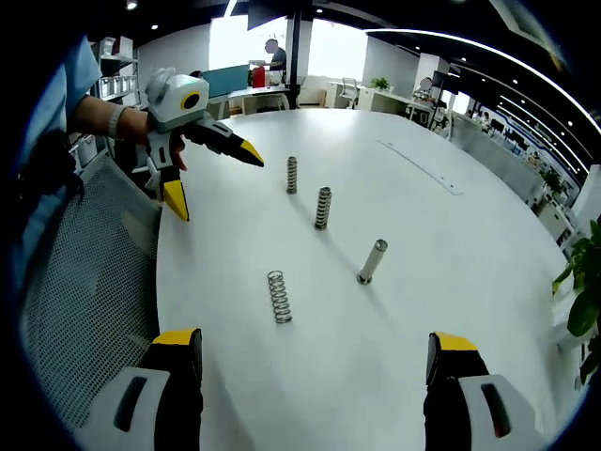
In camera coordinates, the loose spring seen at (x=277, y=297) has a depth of 0.19 m.
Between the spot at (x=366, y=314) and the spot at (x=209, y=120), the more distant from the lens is the spot at (x=209, y=120).
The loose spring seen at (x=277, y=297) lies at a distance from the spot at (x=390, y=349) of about 0.12 m.
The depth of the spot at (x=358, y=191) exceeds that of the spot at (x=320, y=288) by 0.12 m.
